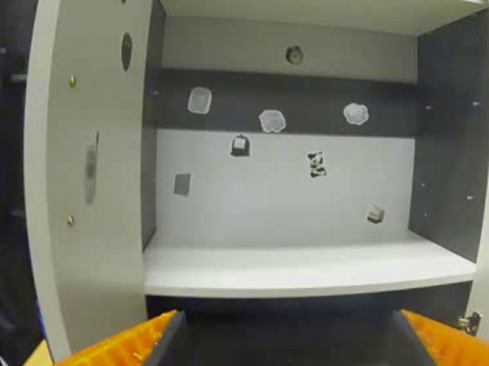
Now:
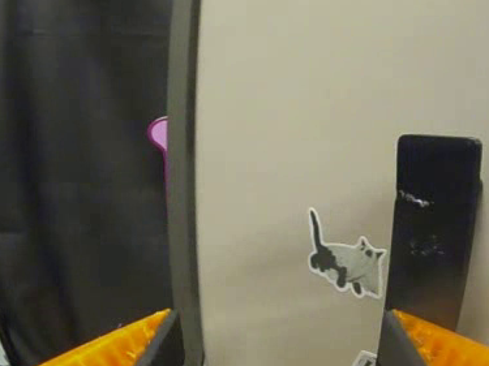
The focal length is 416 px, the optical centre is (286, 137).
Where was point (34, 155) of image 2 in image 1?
[11, 129]
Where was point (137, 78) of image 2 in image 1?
hidden
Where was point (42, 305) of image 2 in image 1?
[8, 260]
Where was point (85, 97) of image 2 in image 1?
hidden
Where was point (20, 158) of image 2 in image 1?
out of view
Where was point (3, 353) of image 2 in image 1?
out of view
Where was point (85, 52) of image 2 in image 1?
hidden
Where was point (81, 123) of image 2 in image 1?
hidden
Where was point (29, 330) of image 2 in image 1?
out of view
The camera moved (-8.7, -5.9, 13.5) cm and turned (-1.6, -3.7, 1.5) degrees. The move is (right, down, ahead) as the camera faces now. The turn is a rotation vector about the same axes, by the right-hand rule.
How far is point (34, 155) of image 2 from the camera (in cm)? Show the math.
In image 1: (11, 129)
Lens distortion: too large to triangulate
Depth ~ 61.3 cm
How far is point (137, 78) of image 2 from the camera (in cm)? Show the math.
In image 1: hidden, so can't triangulate
Depth ~ 64.9 cm
